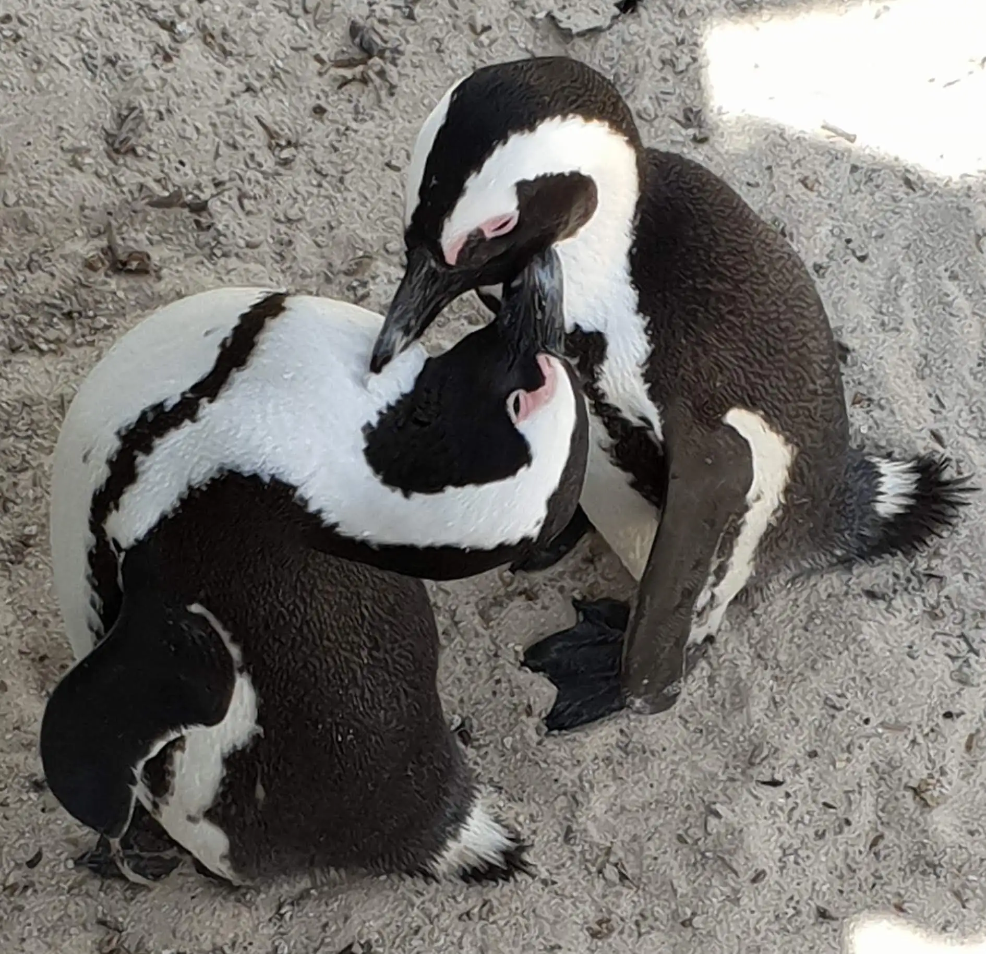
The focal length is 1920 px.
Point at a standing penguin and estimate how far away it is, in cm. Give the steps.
Location: (658, 367)
Opposite edges: (495, 67), (766, 575)
Span in pixels = sqrt((766 - 495)^2 + (575 - 67)^2) = 576 px
True span: about 30.0 cm
Distance = focal length * true span / span in pixels = 1920 * 30.0 / 576 = 100.0 cm
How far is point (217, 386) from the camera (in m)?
0.865
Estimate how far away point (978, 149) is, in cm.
131.8
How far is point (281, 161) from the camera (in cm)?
123.0
